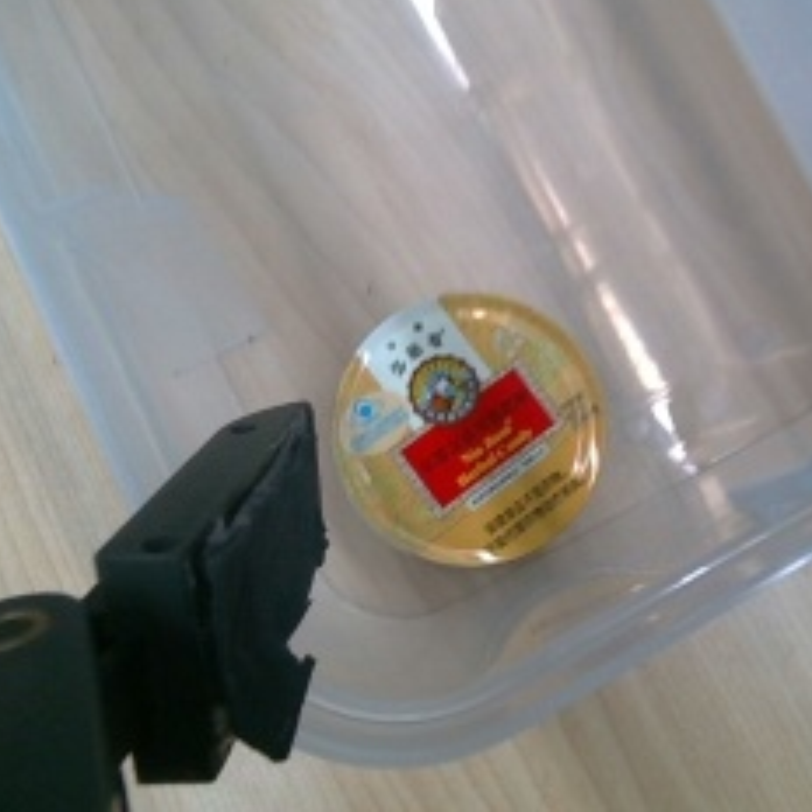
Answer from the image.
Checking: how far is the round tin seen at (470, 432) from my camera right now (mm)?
194 mm

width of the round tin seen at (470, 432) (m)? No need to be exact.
0.07 m

